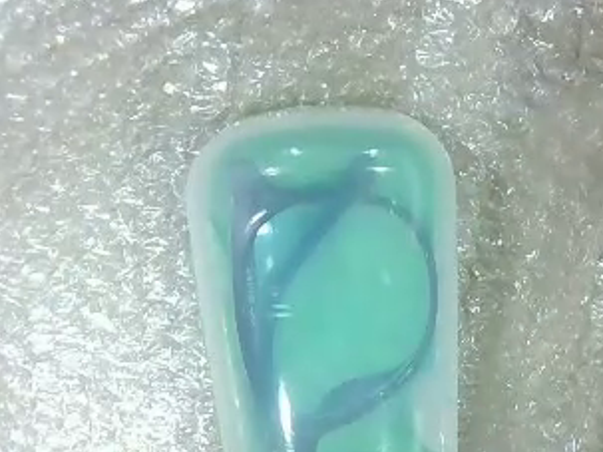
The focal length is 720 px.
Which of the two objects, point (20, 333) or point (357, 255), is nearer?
point (357, 255)

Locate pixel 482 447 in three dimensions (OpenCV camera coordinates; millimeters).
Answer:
(51, 63, 193)

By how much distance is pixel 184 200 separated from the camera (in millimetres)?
185

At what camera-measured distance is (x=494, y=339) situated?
18.5 centimetres

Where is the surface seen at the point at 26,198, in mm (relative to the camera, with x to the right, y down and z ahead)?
(-75, -9, 188)

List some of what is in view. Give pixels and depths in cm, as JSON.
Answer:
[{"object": "bubble wrap", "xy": [30, 162], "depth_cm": 18.5}]

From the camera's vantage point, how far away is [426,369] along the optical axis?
0.563 feet

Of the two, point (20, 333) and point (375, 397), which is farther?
point (20, 333)

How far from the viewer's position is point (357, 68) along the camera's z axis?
17.2 cm

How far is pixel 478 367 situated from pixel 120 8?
0.131m

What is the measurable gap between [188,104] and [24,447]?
4.66 inches

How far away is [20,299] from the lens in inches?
7.72

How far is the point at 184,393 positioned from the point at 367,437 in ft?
0.188

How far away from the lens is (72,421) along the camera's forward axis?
0.206 metres

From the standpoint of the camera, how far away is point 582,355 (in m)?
0.185

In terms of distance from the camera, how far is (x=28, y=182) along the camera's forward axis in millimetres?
187

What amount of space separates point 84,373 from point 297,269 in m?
0.077

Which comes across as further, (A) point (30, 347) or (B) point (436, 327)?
(A) point (30, 347)
